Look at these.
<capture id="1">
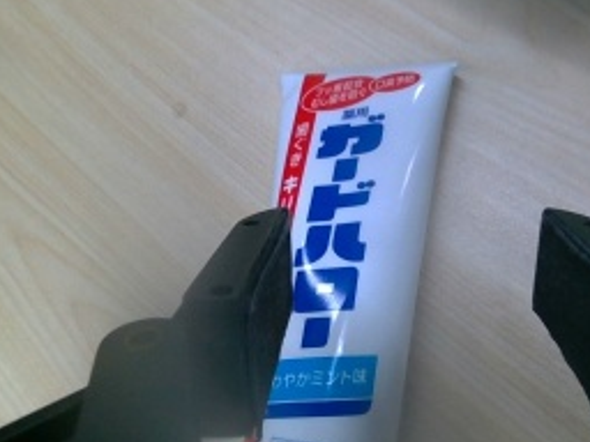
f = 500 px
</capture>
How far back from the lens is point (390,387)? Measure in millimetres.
144
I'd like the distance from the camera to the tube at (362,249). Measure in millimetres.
152
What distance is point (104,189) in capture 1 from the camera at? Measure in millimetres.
202
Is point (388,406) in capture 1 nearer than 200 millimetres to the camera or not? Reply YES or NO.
YES.
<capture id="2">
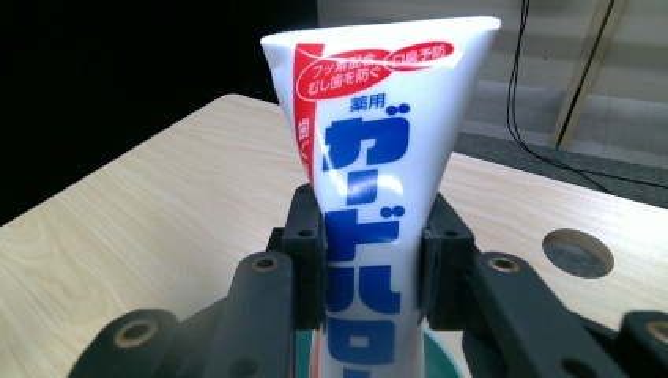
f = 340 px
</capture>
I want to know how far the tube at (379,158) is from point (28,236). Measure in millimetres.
482
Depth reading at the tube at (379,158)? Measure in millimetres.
78
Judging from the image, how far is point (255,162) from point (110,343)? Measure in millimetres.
390
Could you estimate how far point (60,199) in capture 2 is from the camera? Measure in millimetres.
435
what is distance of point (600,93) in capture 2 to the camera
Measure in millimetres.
1149
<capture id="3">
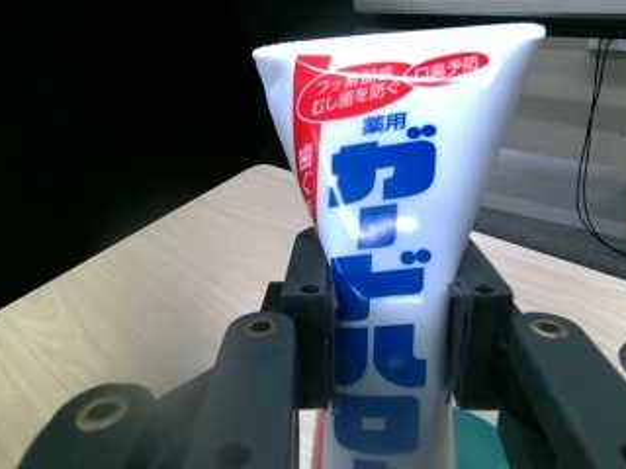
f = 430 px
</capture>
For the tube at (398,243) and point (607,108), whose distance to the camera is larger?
point (607,108)
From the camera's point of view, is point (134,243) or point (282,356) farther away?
point (134,243)
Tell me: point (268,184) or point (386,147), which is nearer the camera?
point (386,147)
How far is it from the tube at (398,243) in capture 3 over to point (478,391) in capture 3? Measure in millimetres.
32
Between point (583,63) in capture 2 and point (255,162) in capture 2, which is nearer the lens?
point (255,162) in capture 2
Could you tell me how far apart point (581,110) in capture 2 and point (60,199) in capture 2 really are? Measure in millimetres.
1507
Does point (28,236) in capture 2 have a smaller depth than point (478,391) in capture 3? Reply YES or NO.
NO.
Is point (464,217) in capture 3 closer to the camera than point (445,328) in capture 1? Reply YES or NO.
YES.
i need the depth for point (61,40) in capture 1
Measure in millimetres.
230
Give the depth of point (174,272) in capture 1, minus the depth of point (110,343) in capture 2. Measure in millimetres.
130
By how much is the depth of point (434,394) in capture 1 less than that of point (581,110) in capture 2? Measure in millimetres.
1079
